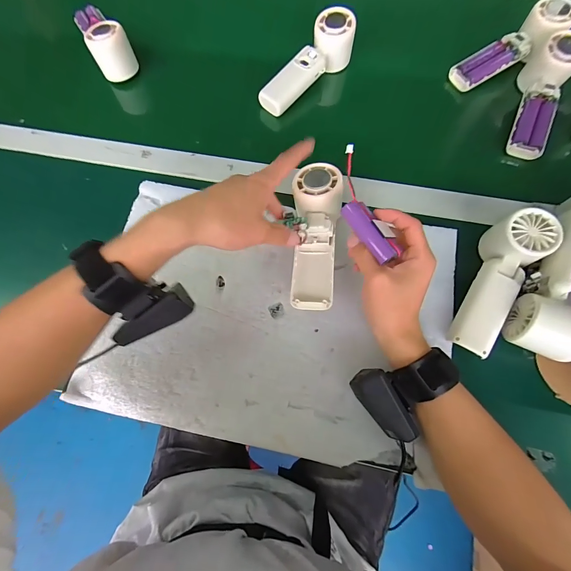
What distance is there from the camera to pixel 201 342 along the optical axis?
338 millimetres

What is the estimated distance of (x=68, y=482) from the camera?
94.6 cm

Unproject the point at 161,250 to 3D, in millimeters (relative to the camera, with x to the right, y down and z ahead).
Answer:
(-92, -25, 225)

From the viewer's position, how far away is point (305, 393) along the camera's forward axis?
327 mm

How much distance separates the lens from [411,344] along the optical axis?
288mm

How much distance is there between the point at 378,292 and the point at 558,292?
0.195 m

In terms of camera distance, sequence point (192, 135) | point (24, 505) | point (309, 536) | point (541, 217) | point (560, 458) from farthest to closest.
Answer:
point (24, 505) → point (192, 135) → point (560, 458) → point (309, 536) → point (541, 217)

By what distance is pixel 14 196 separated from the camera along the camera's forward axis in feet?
1.396

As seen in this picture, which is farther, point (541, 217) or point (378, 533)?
point (378, 533)

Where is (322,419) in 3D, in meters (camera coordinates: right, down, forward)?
(0.037, 0.139, 0.318)

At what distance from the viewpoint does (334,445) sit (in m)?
0.311

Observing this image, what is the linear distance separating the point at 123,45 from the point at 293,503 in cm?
70.2

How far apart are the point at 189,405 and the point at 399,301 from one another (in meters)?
0.236

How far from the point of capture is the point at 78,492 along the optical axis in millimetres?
953

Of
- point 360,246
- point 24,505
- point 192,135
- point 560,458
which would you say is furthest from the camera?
point 24,505

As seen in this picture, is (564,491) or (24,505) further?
(24,505)

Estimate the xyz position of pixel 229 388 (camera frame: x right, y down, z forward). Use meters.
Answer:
(-0.060, 0.111, 0.324)

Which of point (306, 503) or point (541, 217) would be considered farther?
point (306, 503)

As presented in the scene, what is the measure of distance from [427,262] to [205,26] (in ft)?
2.009

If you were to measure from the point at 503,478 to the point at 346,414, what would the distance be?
131 mm

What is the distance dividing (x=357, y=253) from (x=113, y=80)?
1.521ft

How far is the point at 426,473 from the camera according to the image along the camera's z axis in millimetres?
303

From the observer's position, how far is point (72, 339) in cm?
21.8
